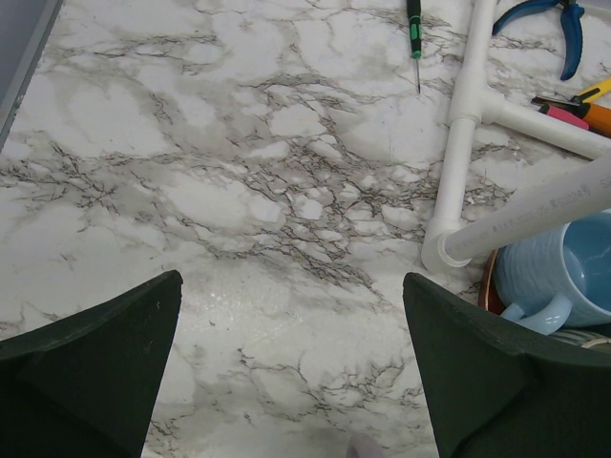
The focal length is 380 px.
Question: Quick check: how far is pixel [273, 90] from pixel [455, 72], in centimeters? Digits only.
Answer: 22.1

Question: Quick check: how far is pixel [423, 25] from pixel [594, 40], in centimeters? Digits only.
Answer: 23.9

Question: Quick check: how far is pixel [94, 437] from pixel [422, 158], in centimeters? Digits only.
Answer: 38.1

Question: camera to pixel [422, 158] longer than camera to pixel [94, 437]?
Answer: Yes

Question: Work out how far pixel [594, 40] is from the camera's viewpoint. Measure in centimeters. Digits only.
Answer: 49.1

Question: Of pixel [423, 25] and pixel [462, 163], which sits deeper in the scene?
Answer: pixel [423, 25]

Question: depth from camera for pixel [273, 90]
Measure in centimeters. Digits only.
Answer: 40.2

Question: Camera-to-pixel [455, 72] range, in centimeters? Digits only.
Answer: 44.3

